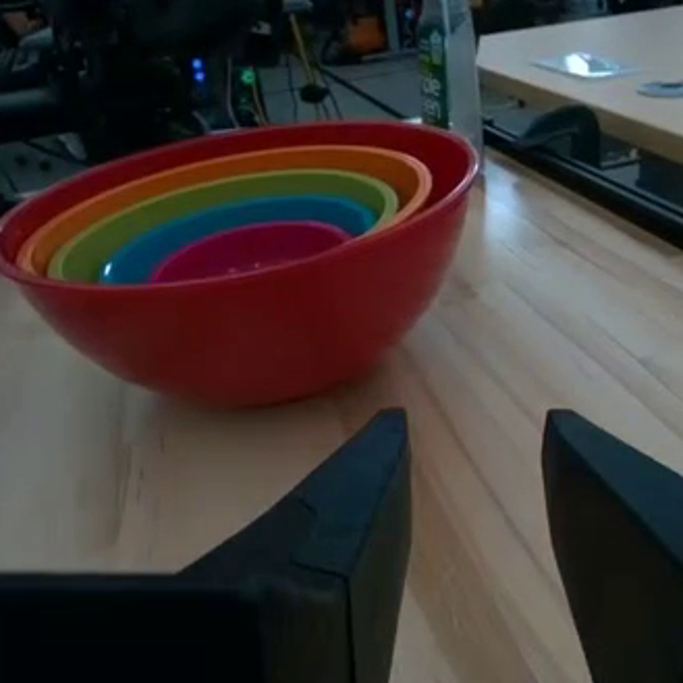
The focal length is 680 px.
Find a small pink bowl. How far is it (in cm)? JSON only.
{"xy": [250, 248], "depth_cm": 42.2}
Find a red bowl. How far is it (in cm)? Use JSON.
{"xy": [250, 339], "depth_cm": 29.1}
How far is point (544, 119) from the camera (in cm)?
69.4
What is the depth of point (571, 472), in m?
0.09
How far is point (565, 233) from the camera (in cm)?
52.9
